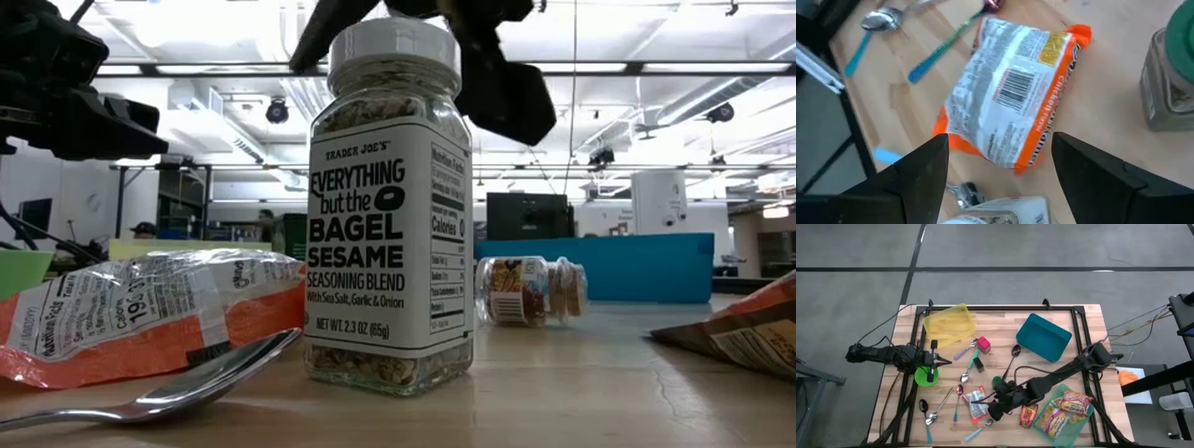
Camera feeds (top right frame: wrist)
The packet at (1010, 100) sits nineteen centimetres from the camera.
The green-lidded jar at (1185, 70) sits nine centimetres from the camera.
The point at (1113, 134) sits twenty centimetres from the camera.
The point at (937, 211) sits nine centimetres from the camera.
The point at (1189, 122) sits fourteen centimetres from the camera.
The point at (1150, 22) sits twenty centimetres from the camera.
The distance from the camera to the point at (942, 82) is twenty-seven centimetres.
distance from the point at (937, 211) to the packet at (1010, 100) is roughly twelve centimetres
